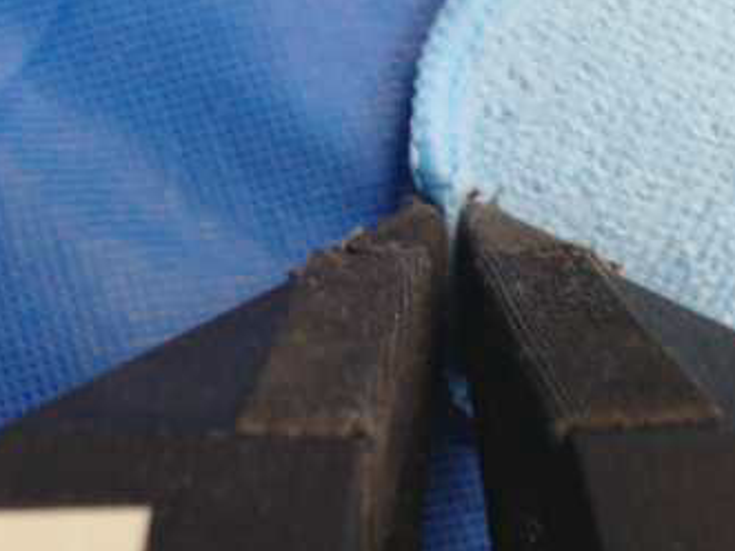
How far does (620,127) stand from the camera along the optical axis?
0.546 feet

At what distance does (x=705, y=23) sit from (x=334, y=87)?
0.05 meters

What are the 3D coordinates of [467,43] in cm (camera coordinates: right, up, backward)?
(1.2, 2.8, -16.9)

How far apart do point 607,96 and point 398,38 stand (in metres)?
0.03

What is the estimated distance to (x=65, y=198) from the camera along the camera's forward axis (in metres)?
0.15

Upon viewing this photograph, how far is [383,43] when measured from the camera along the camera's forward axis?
168 mm

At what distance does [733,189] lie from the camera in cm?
16.5

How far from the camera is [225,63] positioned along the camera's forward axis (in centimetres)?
15.3

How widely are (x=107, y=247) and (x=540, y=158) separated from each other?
0.169ft

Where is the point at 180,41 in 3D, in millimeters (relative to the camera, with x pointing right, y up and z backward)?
(-20, 26, -154)

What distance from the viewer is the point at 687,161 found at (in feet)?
0.54

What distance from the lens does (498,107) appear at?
0.17m

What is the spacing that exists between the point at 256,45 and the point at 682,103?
2.03 inches

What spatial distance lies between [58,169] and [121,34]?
0.055 ft

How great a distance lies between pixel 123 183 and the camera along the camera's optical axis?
0.498ft

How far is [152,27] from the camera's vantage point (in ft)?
0.51

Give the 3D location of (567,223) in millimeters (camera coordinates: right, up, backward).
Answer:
(23, 6, -165)
